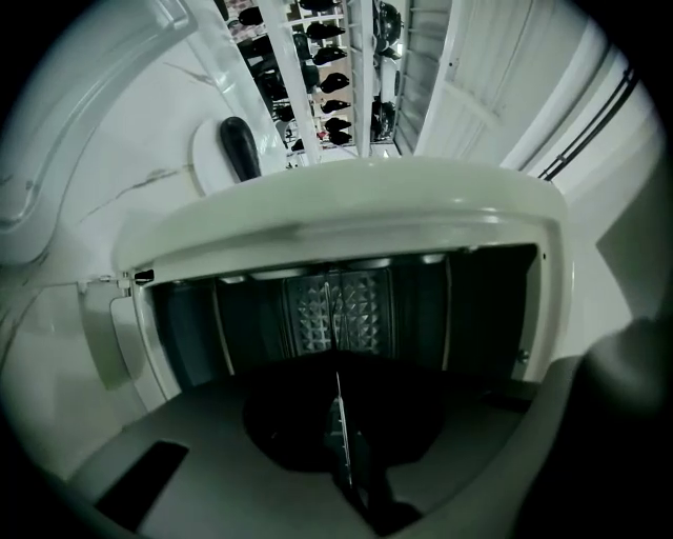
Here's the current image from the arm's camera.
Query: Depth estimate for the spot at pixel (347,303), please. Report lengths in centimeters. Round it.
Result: 29 cm
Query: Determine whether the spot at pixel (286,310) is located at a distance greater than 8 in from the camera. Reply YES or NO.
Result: YES
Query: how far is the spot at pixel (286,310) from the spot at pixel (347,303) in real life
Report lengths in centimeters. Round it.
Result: 12 cm
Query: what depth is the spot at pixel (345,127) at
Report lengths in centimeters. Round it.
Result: 134 cm
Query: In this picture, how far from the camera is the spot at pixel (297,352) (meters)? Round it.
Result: 0.30 m
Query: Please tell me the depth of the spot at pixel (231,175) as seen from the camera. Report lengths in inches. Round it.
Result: 8 in
